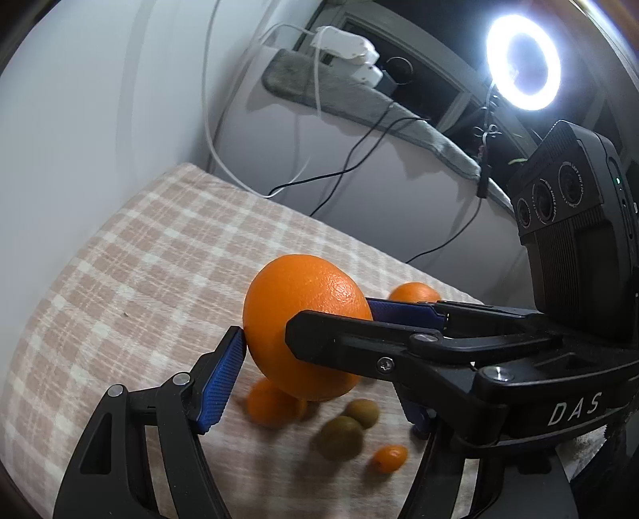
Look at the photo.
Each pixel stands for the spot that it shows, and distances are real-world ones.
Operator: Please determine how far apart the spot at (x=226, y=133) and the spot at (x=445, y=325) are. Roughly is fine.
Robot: 44 cm
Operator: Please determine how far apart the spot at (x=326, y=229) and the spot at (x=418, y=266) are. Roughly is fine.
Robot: 34 cm
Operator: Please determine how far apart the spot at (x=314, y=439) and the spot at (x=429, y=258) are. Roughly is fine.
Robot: 50 cm
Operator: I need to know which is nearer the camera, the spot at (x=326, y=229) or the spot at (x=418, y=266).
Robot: The spot at (x=326, y=229)
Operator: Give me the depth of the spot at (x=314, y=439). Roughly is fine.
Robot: 14 cm
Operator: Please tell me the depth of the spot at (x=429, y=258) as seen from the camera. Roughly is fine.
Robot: 54 cm
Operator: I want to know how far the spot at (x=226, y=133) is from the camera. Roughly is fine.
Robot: 38 cm
